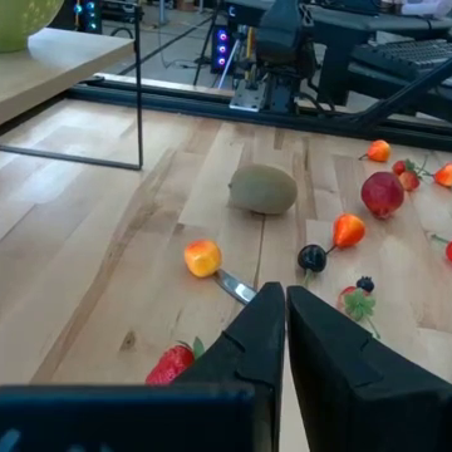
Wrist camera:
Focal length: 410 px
[request] If the end effector travels 20 centimeters straight along where it's pointed, does it stop short of the brown-green kiwi-like ball @ [263, 186]?
[reply] Yes
[request] If the end effector travels 30 centimeters straight along where it's pointed, does it stop short of the knife blade?
[reply] No
[request] If the end effector travels 80 centimeters straight along where it's pointed, does it stop short of the red apple-like ball @ [383, 190]?
[reply] No
